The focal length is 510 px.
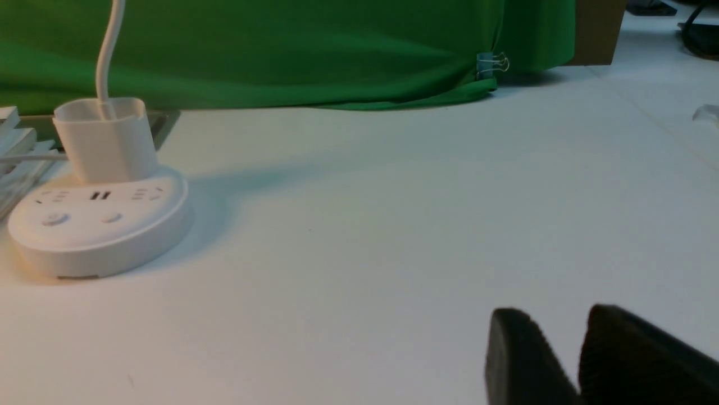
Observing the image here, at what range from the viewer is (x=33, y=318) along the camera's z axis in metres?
0.337

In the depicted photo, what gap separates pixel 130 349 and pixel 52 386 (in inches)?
1.74

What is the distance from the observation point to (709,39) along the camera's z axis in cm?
78.7

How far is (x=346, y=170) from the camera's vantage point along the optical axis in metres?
0.497

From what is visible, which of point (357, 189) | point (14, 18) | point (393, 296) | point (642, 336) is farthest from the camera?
point (14, 18)

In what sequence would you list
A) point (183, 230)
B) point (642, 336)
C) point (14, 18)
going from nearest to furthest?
point (642, 336) → point (183, 230) → point (14, 18)

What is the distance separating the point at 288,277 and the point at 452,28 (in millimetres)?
391

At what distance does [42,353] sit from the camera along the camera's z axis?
12.30 inches

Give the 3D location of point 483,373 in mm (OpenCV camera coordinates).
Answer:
(71, 95, 293)

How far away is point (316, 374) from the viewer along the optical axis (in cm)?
29.5

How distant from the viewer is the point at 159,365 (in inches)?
11.92

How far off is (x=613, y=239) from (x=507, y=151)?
15.9 centimetres

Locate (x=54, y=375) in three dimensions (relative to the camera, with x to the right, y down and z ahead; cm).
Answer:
(-17.9, 9.8, 29.9)

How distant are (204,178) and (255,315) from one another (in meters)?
0.199

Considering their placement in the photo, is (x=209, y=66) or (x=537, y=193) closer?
(x=537, y=193)

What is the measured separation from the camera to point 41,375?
29.8cm

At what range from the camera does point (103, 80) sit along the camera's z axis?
0.407 m

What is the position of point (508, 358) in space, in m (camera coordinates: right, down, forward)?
(0.028, 0.028, 0.096)

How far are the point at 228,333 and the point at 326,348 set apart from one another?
6.4 centimetres

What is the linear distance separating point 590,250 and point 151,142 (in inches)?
14.25

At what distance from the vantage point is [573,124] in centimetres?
57.6

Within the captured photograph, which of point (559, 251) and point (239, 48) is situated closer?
point (559, 251)

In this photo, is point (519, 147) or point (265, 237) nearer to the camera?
point (265, 237)
